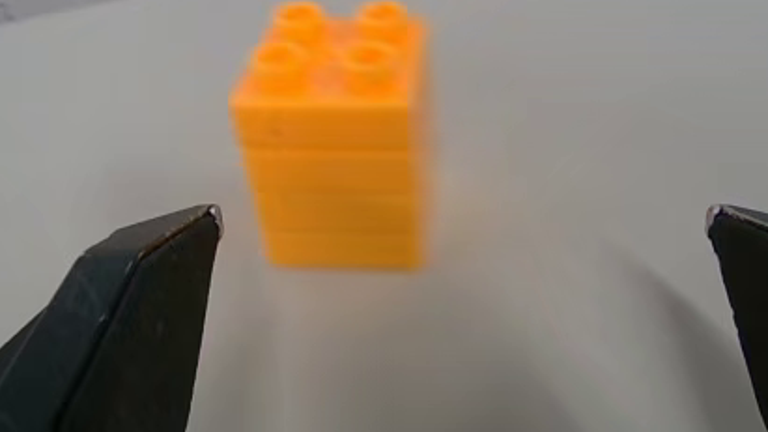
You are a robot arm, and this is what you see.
| gripper opening for the cube | 1.2 in |
| the cube length estimate | 1.8 in |
| range to the cube | 4.7 in |
